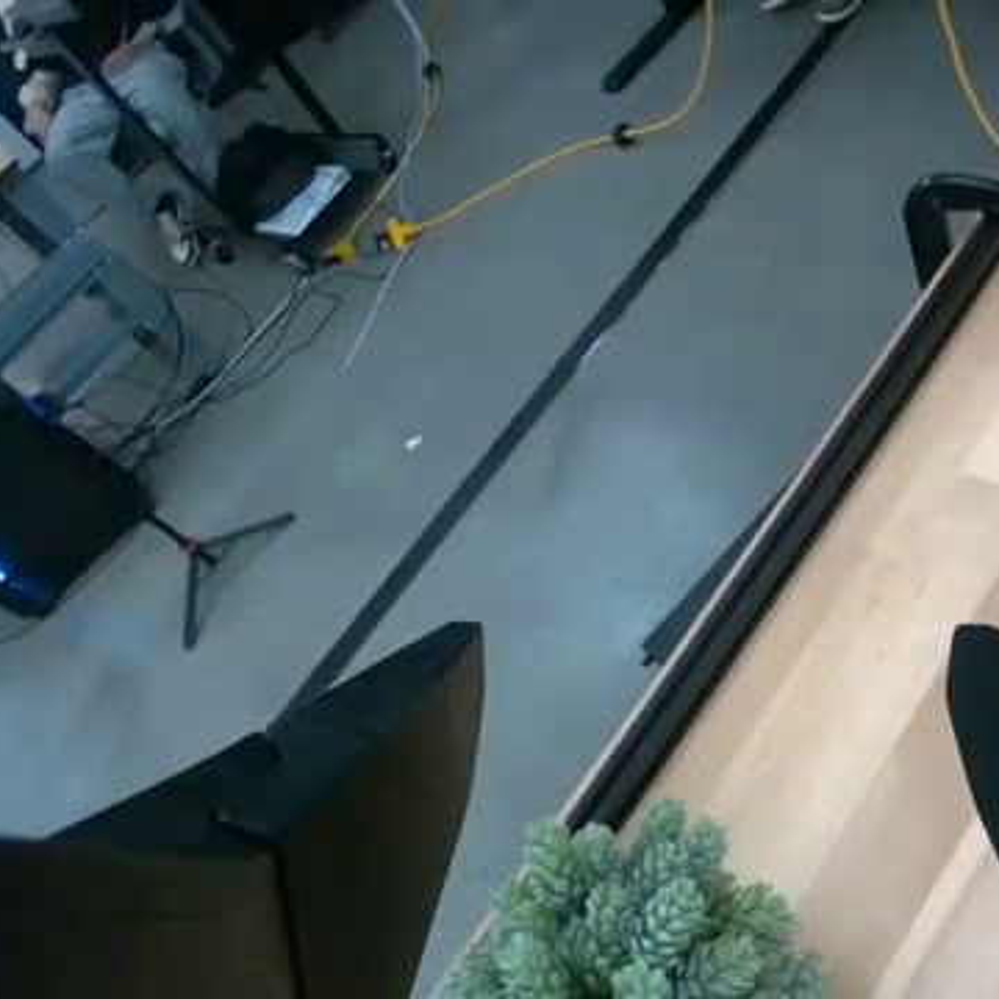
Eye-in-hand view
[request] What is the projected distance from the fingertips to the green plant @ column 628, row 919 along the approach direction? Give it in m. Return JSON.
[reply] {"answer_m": 0.149}
